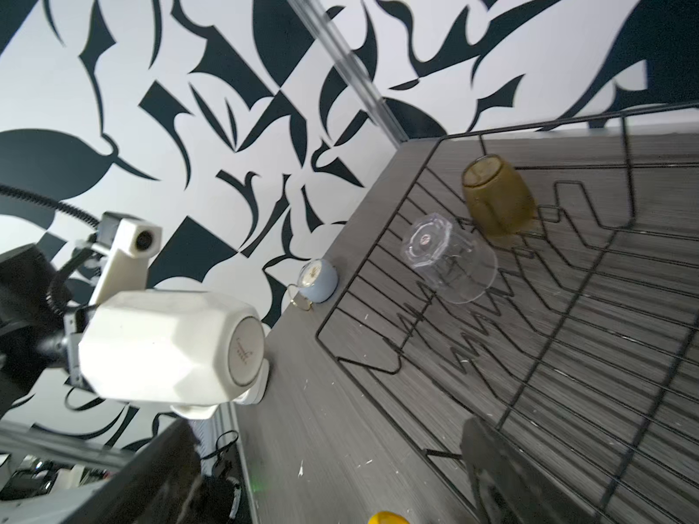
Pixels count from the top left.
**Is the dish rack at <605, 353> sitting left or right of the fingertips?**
My answer: right.

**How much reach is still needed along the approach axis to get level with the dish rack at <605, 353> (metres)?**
Estimated 0.145 metres.

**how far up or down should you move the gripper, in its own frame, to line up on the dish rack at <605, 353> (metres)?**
Move the gripper 0.106 metres down.

